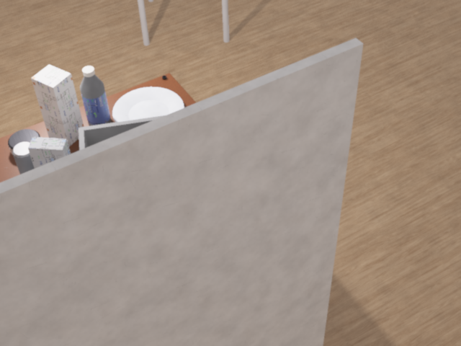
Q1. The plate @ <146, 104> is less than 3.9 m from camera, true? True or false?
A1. True

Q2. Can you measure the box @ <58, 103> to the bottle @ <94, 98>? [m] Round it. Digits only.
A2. 0.1

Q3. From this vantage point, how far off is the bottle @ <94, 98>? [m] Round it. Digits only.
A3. 1.8

